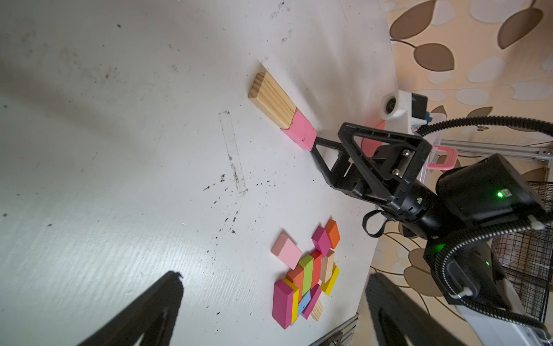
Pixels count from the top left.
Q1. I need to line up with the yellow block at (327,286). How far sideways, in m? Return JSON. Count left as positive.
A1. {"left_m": -0.12}

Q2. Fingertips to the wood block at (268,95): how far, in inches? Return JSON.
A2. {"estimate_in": 6}

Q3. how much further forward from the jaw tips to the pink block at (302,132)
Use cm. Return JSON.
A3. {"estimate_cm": 19}

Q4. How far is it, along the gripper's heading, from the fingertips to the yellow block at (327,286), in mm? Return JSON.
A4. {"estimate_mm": 212}

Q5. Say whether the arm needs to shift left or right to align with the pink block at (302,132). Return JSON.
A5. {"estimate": "right"}

